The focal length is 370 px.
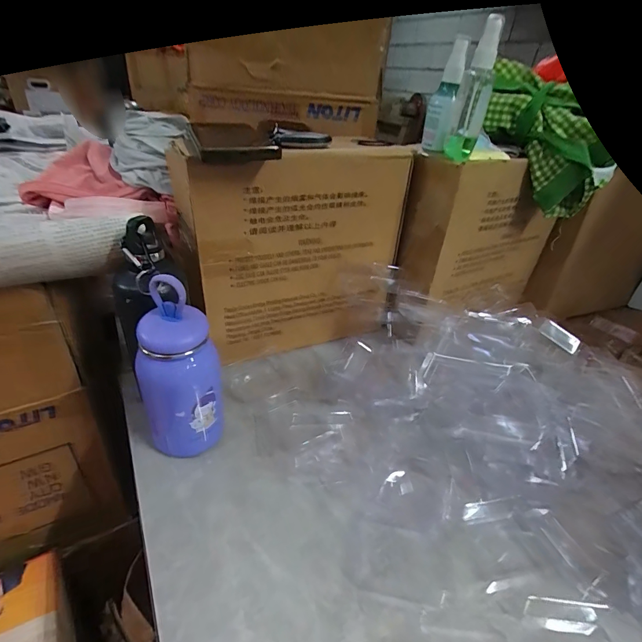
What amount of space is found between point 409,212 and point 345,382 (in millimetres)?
249

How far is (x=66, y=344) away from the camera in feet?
1.450

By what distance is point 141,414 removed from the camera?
0.426m

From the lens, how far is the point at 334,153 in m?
0.421

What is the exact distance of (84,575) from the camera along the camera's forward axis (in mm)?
605

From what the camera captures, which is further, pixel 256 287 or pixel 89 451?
pixel 89 451

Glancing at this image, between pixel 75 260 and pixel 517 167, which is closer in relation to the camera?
pixel 75 260

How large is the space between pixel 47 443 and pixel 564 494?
61.5cm

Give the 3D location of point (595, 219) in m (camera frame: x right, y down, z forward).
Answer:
(0.437, -0.161, 0.588)

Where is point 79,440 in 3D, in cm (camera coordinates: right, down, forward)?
(-33.7, 16.6, 51.3)

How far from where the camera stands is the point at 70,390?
1.536ft

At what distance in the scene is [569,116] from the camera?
46.2 cm

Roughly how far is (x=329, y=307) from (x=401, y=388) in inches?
6.34

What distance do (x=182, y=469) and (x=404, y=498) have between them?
0.226m

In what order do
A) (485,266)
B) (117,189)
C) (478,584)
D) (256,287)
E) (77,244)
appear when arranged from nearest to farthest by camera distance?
(478,584), (77,244), (256,287), (117,189), (485,266)

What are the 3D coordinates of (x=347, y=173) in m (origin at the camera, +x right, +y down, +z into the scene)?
(0.032, -0.177, 0.443)

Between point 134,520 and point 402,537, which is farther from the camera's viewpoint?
point 134,520

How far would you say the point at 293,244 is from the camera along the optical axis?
46.3 cm

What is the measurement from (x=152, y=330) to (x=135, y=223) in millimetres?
105

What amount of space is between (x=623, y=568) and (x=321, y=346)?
15.73 inches

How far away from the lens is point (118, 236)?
0.360m

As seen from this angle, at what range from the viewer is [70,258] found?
1.164 ft

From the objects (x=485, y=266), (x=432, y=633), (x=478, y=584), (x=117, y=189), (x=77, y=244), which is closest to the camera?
(x=432, y=633)
